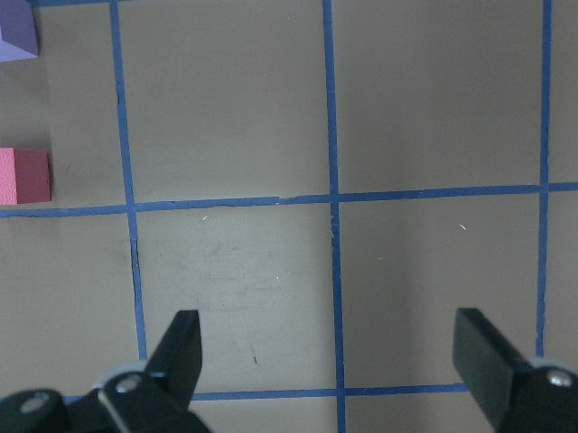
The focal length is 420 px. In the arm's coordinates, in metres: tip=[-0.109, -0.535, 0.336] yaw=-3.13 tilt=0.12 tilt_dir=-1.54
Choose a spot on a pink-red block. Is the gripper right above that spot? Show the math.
Pink-red block: pixel (23, 176)
Spot straight below the gripper: (314, 223)
Gap right in the picture: about -0.315 m
Gap up in the picture: about 0.061 m
Picture right, in the arm's axes = (cos(yaw), sin(yaw)) = (cos(-3.13), sin(-3.13)) = (-1.000, -0.012)
Picture up, in the arm's axes = (-sin(yaw), cos(yaw)) = (0.012, -1.000)
Move = gap right * picture right + gap up * picture up = -0.315 * (-1.000, -0.012) + 0.061 * (0.012, -1.000) = (0.316, -0.057) m
Target = tip + move = (-0.109, -0.535) + (0.316, -0.057) = (0.207, -0.592) m
Length of the move = sqrt(0.316^2 + (-0.057)^2) = 0.321 m
Lined up (within 0.02 m)? 0.321 >= 0.02, so no
